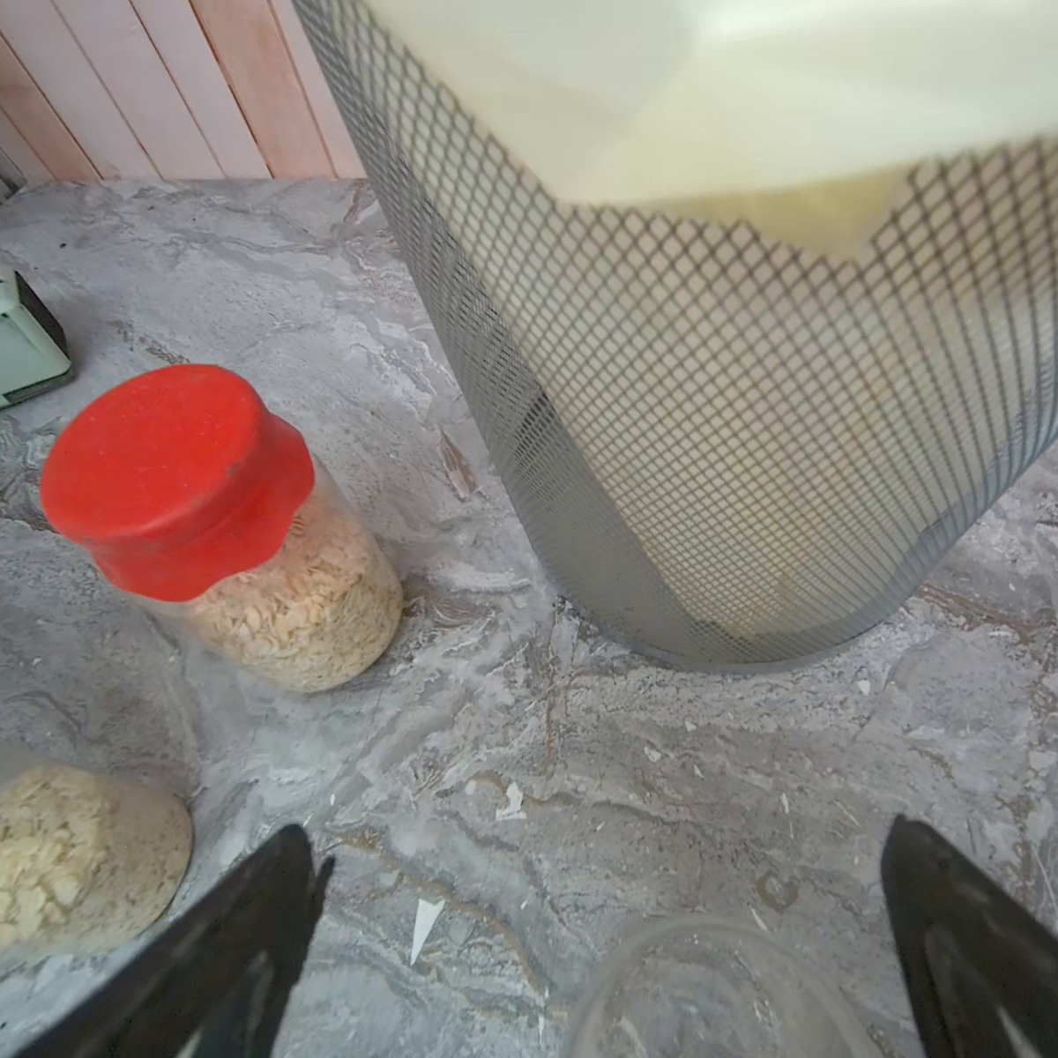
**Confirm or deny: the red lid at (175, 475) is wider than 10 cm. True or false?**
false

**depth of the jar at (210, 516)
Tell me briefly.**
The jar at (210, 516) has a depth from the camera of 17.4 cm.

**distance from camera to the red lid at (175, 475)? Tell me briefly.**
The distance from the camera to the red lid at (175, 475) is 17.6 cm.

